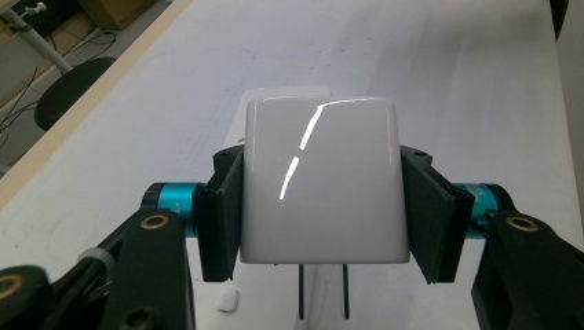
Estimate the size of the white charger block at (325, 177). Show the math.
Real span: about 5.2 cm
Edge pixels: (325, 98), (325, 263)
Span in the image = 263 - 98 = 165 px
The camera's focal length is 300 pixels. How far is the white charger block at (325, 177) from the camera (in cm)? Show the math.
Depth = focal length * real span / span in the image = 300 * 5.2 / 165 = 9.5 cm
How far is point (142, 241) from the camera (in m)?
0.064
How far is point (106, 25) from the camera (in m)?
2.237
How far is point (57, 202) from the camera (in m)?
0.311
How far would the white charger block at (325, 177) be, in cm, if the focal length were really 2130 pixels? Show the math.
Depth = focal length * real span / span in the image = 2130 * 5.2 / 165 = 67.1 cm
